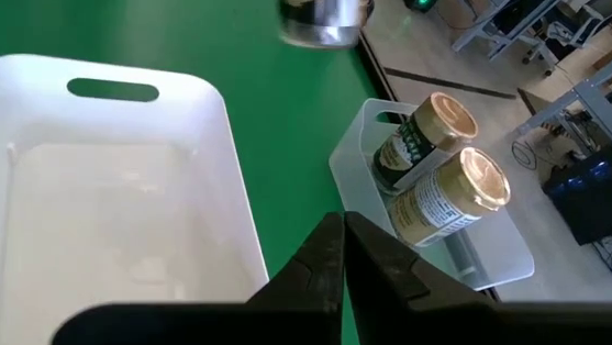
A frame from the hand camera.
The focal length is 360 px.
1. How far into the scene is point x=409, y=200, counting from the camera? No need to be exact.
0.34 m.
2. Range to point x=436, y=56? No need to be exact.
2.81 m.
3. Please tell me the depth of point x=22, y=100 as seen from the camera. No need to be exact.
0.22 m.
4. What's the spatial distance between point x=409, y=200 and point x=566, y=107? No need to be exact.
2.76 m.
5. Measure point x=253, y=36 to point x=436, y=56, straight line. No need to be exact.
2.70 m.
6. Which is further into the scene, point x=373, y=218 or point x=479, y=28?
Point x=479, y=28.
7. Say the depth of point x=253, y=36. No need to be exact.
0.46 m.
